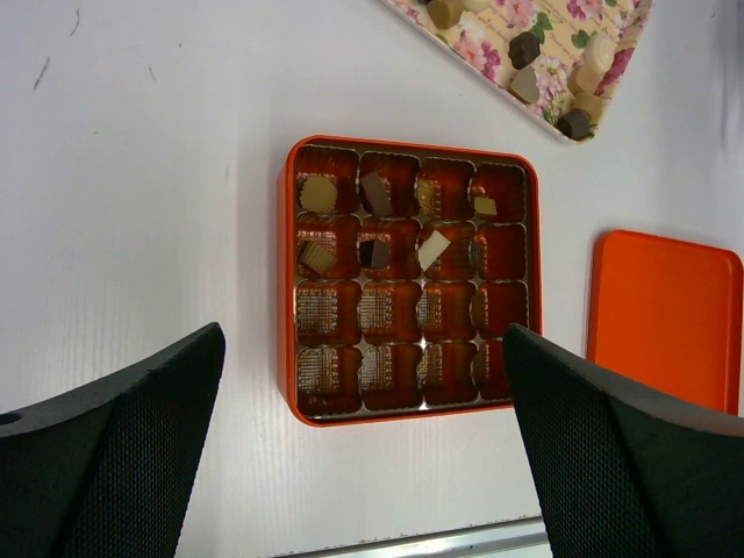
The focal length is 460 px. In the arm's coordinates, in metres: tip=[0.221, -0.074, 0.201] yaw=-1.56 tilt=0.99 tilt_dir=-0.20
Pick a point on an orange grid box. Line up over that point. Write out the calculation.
Orange grid box: pixel (281, 280)
Where the gripper would land: (298, 328)
Error right in the image ≈ -0.008 m
Error up in the image ≈ 0.031 m
Image right, in the arm's axes = (cos(yaw), sin(yaw)) = (cos(-1.56), sin(-1.56)) = (0.011, -1.000)
Image up, in the arm's axes = (-sin(yaw), cos(yaw)) = (1.000, 0.011)
Move = error right · image right + error up · image up = -0.008 · (0.011, -1.000) + 0.031 · (1.000, 0.011) = (0.031, 0.008) m
Target = tip + move = (0.221, -0.074) + (0.031, 0.008) = (0.252, -0.066) m
Length of the move = √(0.031² + 0.008²) = 0.032 m
Lined up already (within 0.02 m)? 0.032 ≥ 0.02, so no
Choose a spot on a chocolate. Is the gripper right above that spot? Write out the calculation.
Chocolate: pixel (433, 247)
Where the gripper would land: (298, 328)
Error right in the image ≈ 0.105 m
Error up in the image ≈ 0.059 m
Image right, in the arm's axes = (cos(yaw), sin(yaw)) = (cos(-1.56), sin(-1.56)) = (0.011, -1.000)
Image up, in the arm's axes = (-sin(yaw), cos(yaw)) = (1.000, 0.011)
Move = error right · image right + error up · image up = 0.105 · (0.011, -1.000) + 0.059 · (1.000, 0.011) = (0.060, -0.104) m
Target = tip + move = (0.221, -0.074) + (0.060, -0.104) = (0.281, -0.178) m
Length of the move = √(0.060² + (-0.104)²) = 0.120 m
Lined up (within 0.02 m)? 0.120 ≥ 0.02, so no
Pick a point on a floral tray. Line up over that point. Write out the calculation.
Floral tray: pixel (465, 48)
Where the gripper would land: (298, 328)
Error right in the image ≈ 0.144 m
Error up in the image ≈ 0.230 m
Image right, in the arm's axes = (cos(yaw), sin(yaw)) = (cos(-1.56), sin(-1.56)) = (0.011, -1.000)
Image up, in the arm's axes = (-sin(yaw), cos(yaw)) = (1.000, 0.011)
Move = error right · image right + error up · image up = 0.144 · (0.011, -1.000) + 0.230 · (1.000, 0.011) = (0.232, -0.141) m
Target = tip + move = (0.221, -0.074) + (0.232, -0.141) = (0.453, -0.215) m
Length of the move = √(0.232² + (-0.141)²) = 0.271 m
Lined up already (within 0.02 m)? 0.271 ≥ 0.02, so no
